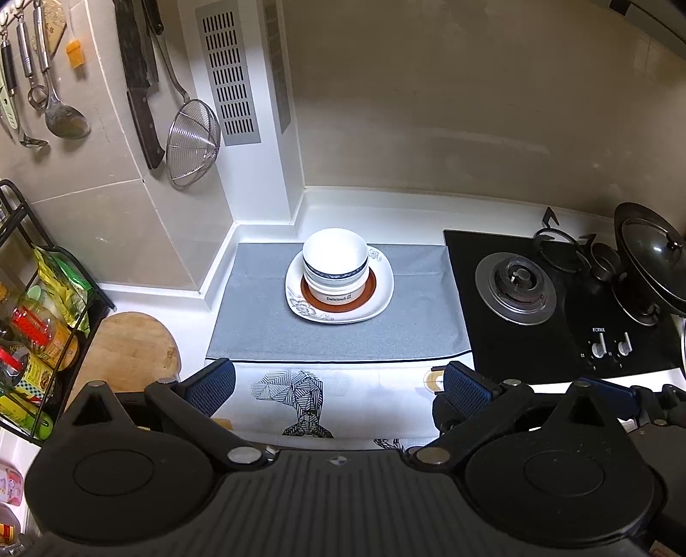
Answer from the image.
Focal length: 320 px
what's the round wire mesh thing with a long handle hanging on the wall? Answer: A mesh strainer
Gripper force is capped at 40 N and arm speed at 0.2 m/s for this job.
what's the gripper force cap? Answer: 40 N
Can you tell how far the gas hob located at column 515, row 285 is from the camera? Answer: 61.4 cm.
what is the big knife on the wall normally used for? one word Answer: Cutting
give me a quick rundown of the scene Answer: A kitchen counter seen from above, with stacked bowls on a plate in the middle of a grey mat. A black gas stove is on the right, and a rack of bottles and packets is on the left with a round wooden board beside it. Utensils hang on the tiled wall, and the black gripper fills the bottom of the view.
